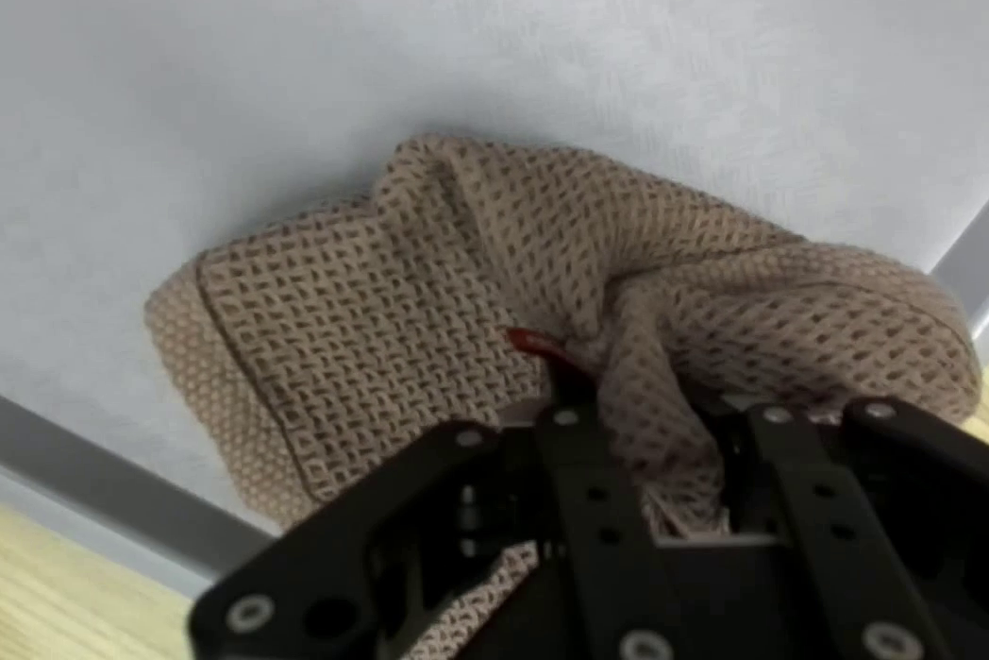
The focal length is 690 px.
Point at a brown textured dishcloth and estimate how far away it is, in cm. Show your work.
Location: (393, 339)
Opposite edges: (149, 329), (968, 339)
Size in the image = sqrt((968 - 149)^2 + (339 - 329)^2) = 819 px
Real size: about 18.3 cm
Depth = focal length * real size / size in the image = 690 * 18.3 / 819 = 15.4 cm
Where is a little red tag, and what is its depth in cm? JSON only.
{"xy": [539, 343], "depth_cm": 15.0}
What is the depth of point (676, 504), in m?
0.129
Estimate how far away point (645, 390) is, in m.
0.134
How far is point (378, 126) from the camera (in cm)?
18.1
